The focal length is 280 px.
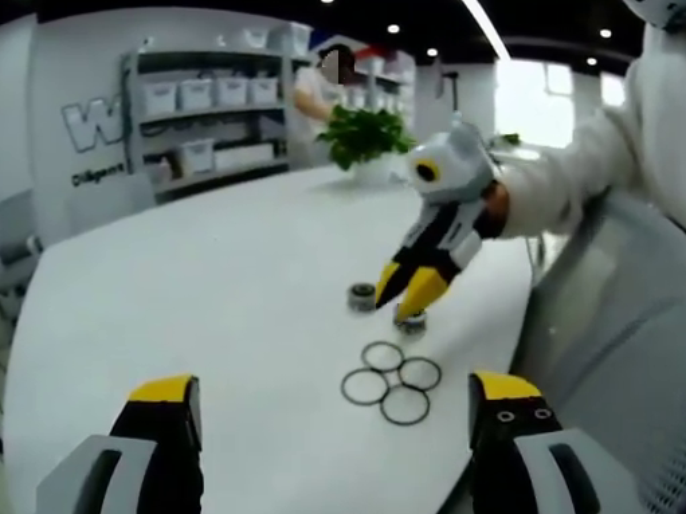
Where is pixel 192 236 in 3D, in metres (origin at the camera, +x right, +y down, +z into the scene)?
(-0.362, -0.046, 0.619)

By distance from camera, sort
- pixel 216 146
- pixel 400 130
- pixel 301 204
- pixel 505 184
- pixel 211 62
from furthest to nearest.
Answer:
pixel 216 146, pixel 211 62, pixel 400 130, pixel 301 204, pixel 505 184

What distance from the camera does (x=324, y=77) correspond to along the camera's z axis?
5.026 ft

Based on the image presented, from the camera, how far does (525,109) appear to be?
3.846 m

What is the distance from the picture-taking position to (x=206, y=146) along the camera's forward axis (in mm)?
2141

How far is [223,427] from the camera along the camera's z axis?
19.9 cm

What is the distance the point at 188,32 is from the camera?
1892mm

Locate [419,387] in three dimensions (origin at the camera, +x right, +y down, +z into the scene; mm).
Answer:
(73, 123, 242)

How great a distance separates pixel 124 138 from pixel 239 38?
1376mm

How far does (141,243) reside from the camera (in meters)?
0.592

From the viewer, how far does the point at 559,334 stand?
263 mm

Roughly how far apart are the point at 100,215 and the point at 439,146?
1349 mm

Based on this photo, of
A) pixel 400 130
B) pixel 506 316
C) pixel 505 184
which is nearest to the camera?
pixel 505 184

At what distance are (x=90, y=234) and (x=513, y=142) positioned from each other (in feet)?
15.692

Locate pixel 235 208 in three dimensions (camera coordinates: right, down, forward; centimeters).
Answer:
(-33.2, -14.8, 83.1)

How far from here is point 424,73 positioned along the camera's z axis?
4586 millimetres

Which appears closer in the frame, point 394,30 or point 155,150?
point 155,150

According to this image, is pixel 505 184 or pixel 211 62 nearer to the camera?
pixel 505 184

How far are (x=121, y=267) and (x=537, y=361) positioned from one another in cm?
73.3

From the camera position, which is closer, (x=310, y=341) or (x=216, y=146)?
(x=310, y=341)

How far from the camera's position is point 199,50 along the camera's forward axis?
1609mm

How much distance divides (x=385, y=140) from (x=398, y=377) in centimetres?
82.7

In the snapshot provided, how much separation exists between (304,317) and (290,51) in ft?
9.545
